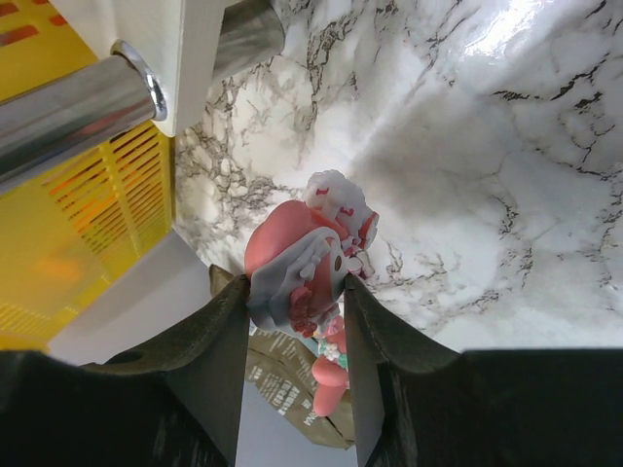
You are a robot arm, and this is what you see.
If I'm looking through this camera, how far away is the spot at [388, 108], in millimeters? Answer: 156 millimeters
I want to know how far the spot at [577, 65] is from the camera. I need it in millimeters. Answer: 102 millimeters
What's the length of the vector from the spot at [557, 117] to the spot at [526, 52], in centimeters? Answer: 2.2 centimeters
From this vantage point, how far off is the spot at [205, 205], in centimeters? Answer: 40.6 centimeters
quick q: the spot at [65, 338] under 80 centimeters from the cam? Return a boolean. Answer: True
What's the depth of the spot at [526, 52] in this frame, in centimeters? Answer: 10.9 centimeters
